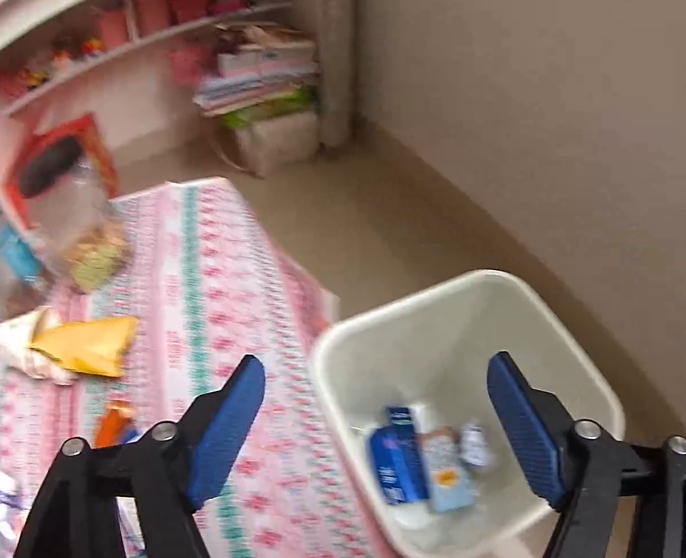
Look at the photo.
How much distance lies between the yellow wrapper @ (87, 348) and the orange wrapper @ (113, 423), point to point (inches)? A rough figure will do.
Estimated: 4 inches.
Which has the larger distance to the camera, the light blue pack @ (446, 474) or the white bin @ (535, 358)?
That's the light blue pack.
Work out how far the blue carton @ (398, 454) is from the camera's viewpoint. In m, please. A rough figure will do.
Maybe 0.44 meters.
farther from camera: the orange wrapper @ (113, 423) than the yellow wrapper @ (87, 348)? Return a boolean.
false
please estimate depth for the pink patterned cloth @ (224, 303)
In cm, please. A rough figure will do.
About 33 centimeters.
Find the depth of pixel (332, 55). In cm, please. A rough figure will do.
It's about 76 centimeters away.
